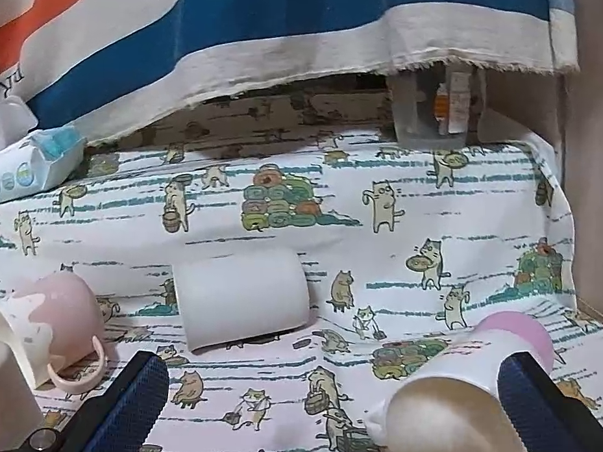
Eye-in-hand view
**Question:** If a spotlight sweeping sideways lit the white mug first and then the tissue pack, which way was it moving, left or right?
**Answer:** Left.

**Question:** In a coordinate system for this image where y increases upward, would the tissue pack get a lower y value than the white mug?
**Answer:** No.

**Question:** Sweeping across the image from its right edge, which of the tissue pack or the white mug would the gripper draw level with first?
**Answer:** The white mug.

